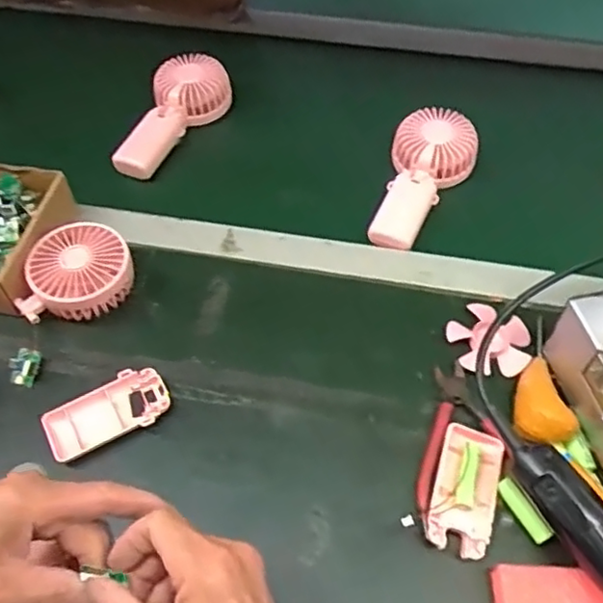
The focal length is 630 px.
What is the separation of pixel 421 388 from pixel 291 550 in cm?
16.8

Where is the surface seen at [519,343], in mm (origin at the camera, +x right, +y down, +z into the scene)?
(190, 37, 549)

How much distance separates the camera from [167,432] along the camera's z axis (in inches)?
19.96

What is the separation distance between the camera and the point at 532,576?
1.412 ft

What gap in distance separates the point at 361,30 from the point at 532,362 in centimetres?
51.2

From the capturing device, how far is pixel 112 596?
305mm

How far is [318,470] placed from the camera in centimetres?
49.0

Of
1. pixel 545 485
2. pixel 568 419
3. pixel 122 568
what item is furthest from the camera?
pixel 568 419

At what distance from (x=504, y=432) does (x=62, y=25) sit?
0.769 metres

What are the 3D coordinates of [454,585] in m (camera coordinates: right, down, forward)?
(0.106, 0.197, 0.436)

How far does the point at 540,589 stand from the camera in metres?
0.425

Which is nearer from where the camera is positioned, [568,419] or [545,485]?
[545,485]

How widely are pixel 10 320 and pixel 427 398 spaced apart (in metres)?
0.373

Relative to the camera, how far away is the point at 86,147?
98.5 cm

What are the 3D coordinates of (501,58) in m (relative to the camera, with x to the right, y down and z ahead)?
(0.261, -0.317, 0.821)

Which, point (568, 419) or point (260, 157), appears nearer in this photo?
point (568, 419)

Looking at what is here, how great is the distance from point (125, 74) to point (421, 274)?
565mm

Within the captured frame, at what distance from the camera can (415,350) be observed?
1.791ft

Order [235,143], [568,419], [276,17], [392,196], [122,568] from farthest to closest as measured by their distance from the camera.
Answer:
[276,17]
[235,143]
[392,196]
[568,419]
[122,568]

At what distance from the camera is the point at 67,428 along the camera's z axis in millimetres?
504

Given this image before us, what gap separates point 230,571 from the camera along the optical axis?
290mm

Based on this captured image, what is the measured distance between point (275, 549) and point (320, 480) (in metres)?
0.062

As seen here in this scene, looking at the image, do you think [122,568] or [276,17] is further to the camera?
[276,17]
